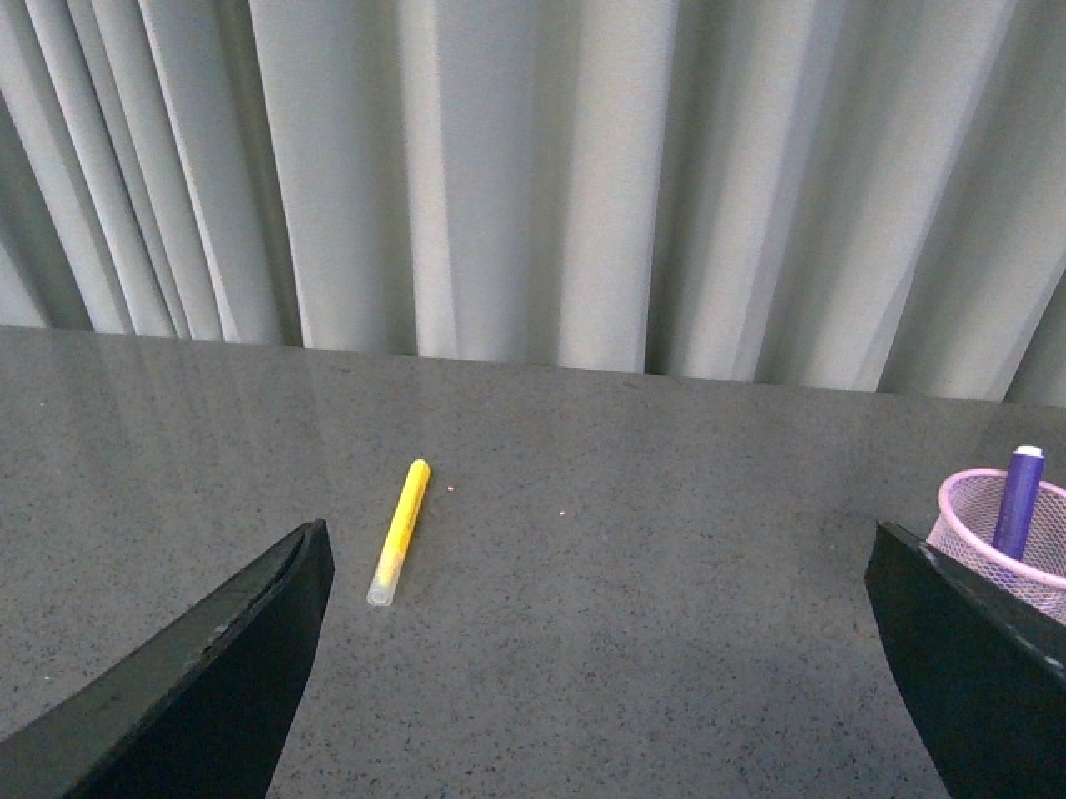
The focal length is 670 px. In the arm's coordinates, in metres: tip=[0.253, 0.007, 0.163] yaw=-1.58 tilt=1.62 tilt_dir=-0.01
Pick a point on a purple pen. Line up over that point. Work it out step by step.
Purple pen: at (1026, 461)
Going straight down, the gripper lands: below the image
Offset right in the image: about 0.273 m
Offset up in the image: about 0.235 m
Image right, in the arm's axes = (cos(yaw), sin(yaw)) = (cos(-1.58), sin(-1.58)) = (-0.009, -1.000)
Image up, in the arm's axes = (-sin(yaw), cos(yaw)) = (1.000, -0.009)
Move = offset right * image right + offset up * image up = 0.273 * (-0.009, -1.000) + 0.235 * (1.000, -0.009) = (0.233, -0.275) m
Target = tip + move = (0.253, 0.007) + (0.233, -0.275) = (0.486, -0.268) m
Length of the move = sqrt(0.233^2 + (-0.275)^2) = 0.360 m
Lined up before moving (within 0.02 m)? 0.360 >= 0.02, so no
